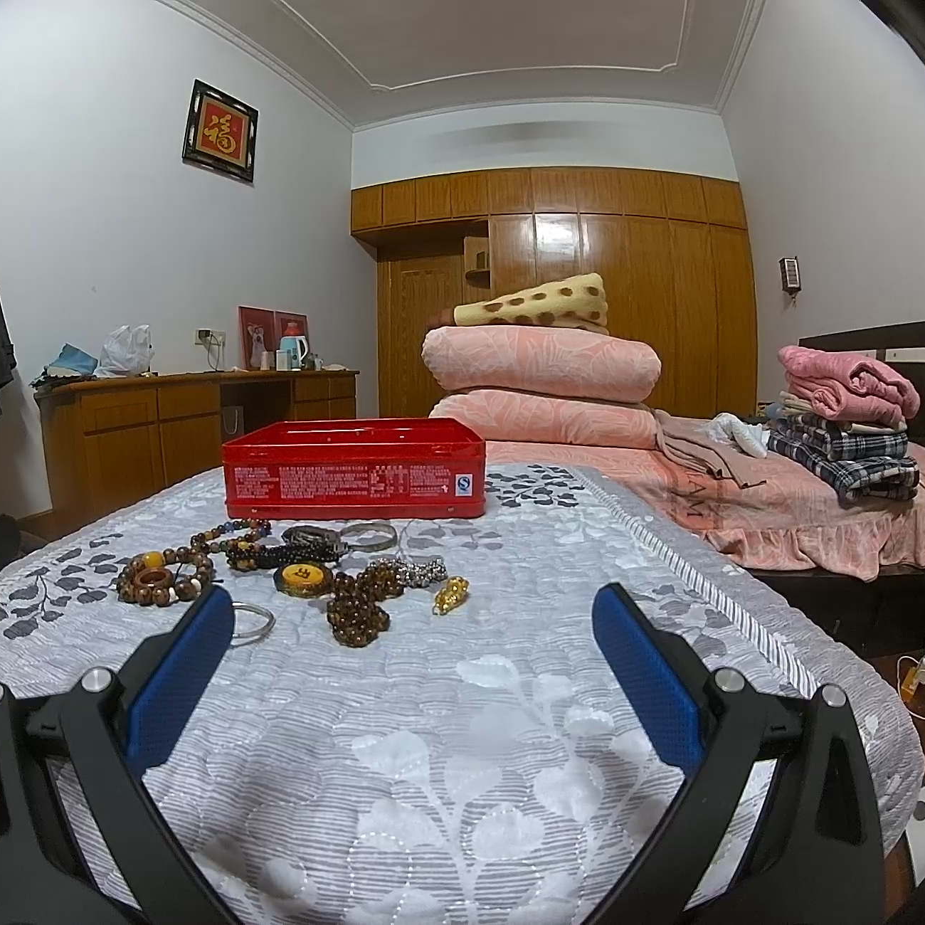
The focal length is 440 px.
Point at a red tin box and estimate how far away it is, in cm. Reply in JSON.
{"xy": [390, 467], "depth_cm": 37.9}
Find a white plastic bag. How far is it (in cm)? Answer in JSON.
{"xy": [125, 354], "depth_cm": 149.2}
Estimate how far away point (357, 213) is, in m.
3.584
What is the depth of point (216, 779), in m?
0.104
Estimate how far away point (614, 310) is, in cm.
301.8
